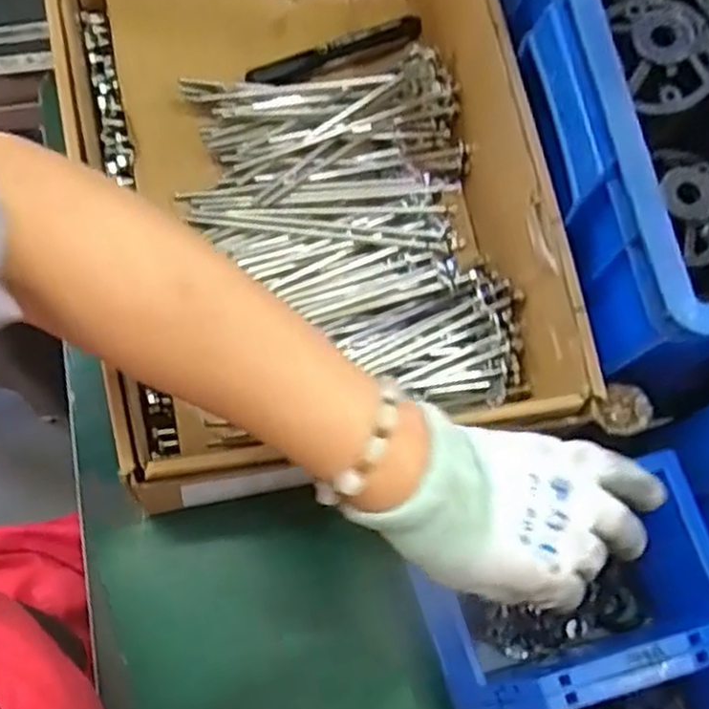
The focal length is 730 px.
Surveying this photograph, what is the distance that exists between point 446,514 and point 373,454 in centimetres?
4.4

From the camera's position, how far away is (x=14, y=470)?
3.789 feet

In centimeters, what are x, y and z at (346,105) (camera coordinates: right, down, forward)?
(-1.0, -15.4, 51.9)

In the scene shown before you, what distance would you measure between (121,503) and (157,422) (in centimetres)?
6.5

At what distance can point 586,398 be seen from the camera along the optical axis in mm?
423

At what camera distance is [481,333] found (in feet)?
1.550

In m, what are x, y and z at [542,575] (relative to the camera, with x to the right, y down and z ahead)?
(0.084, 0.102, 0.335)

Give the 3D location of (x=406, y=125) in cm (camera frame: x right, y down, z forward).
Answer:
(2.9, -14.4, 53.6)

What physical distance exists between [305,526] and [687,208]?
11.08 inches

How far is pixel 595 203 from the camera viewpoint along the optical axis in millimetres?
441

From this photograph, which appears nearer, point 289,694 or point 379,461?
point 379,461

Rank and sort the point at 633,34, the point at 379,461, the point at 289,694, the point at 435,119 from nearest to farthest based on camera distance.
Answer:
1. the point at 379,461
2. the point at 289,694
3. the point at 633,34
4. the point at 435,119

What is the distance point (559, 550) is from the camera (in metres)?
0.339

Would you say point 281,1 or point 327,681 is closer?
point 327,681

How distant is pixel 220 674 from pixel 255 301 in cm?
24.7

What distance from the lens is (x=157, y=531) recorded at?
454mm

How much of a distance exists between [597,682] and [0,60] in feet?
1.888

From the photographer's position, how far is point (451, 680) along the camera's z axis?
41.1cm

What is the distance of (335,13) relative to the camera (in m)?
0.593

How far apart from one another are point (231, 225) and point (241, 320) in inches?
7.08

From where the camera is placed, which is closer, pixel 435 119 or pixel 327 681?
pixel 327 681

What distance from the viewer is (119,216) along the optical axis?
0.295 m

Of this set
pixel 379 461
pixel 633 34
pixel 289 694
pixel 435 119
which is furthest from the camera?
pixel 435 119
